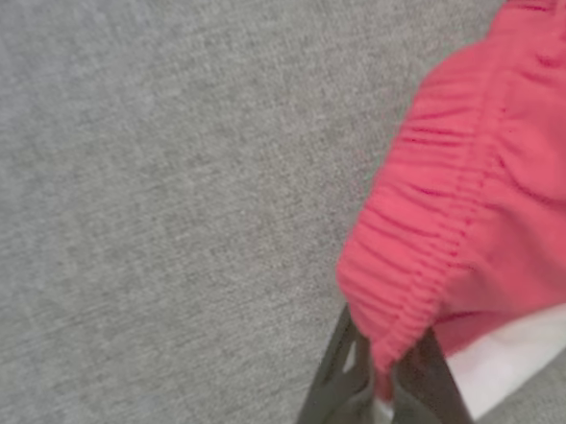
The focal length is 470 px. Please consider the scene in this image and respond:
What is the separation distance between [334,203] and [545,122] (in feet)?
0.16

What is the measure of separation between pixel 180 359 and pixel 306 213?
4.3 cm

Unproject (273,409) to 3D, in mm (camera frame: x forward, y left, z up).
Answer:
(107, 3, -46)

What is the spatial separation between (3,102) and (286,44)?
2.44 inches

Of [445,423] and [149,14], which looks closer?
[445,423]

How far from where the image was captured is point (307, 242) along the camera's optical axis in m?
0.11

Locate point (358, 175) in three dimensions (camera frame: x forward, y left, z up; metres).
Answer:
(0.113, -0.018, 0.009)

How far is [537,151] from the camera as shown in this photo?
0.261ft

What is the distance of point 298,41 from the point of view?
117 mm

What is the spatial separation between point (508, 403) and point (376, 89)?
0.09 meters

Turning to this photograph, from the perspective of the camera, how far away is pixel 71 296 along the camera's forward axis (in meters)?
0.11

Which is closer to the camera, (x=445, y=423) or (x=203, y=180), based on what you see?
(x=445, y=423)

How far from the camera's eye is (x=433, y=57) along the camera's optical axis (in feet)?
0.39

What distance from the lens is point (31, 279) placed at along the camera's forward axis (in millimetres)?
110

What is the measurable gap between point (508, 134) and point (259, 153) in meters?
0.06

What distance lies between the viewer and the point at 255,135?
0.11 metres

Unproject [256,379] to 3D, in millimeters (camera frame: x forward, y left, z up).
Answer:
(108, 6, -39)

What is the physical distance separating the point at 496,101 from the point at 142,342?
0.294 ft

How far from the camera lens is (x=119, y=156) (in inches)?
4.46

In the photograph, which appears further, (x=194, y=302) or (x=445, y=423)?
(x=194, y=302)

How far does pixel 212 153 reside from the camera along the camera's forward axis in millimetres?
113
